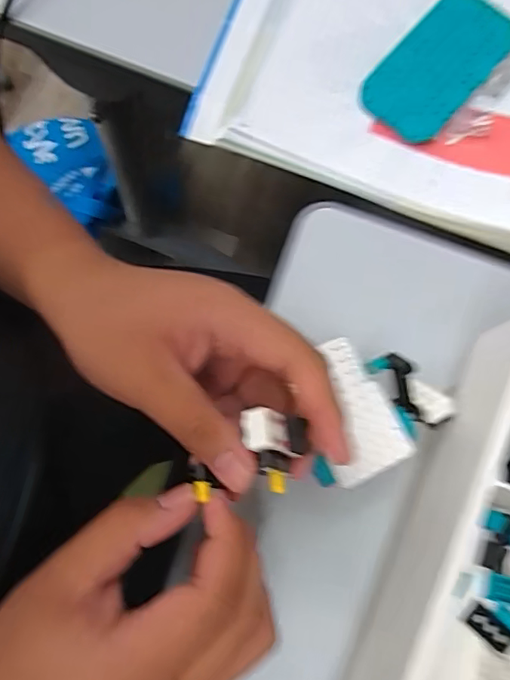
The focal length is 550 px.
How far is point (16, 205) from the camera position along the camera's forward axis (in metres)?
0.281

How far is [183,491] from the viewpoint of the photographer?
229 mm

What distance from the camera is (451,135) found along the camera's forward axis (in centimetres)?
38.8

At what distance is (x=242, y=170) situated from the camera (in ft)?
3.039

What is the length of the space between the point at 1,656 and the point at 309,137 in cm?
34.3

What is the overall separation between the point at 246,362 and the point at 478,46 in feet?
1.000

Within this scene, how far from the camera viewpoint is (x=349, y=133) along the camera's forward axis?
38.5 centimetres

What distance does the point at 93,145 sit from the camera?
91.8 centimetres

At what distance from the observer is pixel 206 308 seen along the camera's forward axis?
0.760ft

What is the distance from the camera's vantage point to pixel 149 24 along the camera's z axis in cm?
50.4

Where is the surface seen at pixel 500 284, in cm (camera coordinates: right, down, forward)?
(16.9, -3.8, 38.8)

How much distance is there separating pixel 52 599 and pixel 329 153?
1.030 feet

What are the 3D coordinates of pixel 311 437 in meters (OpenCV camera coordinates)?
(0.024, 0.044, 0.244)

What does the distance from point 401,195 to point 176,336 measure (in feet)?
0.725

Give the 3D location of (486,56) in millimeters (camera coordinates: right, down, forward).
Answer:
(160, -197, 396)

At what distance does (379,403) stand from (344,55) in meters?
0.253

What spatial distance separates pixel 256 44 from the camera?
41.2 cm
